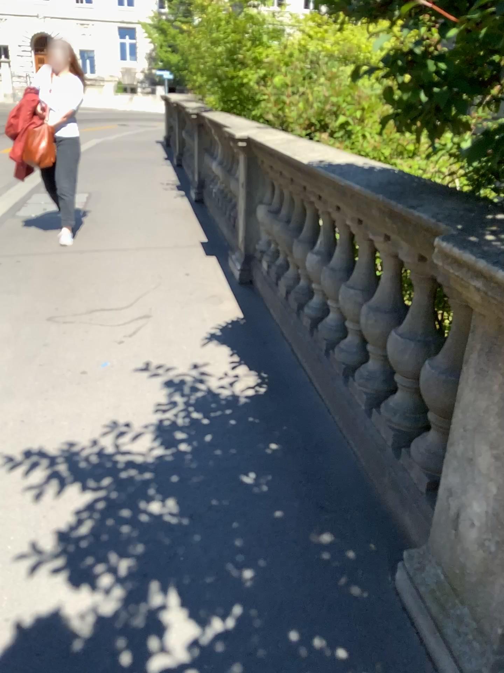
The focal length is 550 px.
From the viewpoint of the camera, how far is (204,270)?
4.35 metres

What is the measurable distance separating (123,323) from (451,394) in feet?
7.43

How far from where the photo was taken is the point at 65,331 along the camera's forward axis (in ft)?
10.8

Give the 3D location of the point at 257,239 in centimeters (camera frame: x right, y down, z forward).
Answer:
(3, -68, 395)

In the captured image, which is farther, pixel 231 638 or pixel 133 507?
pixel 133 507

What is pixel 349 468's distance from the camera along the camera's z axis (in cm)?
217

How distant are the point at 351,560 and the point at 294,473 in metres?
0.46

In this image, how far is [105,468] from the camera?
7.00ft

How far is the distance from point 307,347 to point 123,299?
1.51m

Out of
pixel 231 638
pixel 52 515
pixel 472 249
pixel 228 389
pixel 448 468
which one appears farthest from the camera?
pixel 228 389

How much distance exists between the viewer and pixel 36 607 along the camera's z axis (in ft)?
5.14

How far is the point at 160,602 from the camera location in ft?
5.21

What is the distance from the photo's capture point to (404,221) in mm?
1585

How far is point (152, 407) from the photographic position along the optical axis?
254 cm

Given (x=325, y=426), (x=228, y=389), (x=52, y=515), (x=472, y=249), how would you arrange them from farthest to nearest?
(x=228, y=389)
(x=325, y=426)
(x=52, y=515)
(x=472, y=249)

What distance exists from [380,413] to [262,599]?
0.81 m

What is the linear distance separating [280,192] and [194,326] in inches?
38.2

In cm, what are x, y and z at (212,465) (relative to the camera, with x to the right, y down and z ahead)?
(-16, 51, 217)

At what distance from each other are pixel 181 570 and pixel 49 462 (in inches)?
30.5

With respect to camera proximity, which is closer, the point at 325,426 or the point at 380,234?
the point at 380,234

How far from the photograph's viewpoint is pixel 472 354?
130 cm

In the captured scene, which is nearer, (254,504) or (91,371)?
(254,504)

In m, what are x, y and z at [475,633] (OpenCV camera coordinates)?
(0.52, 0.70, 1.30)
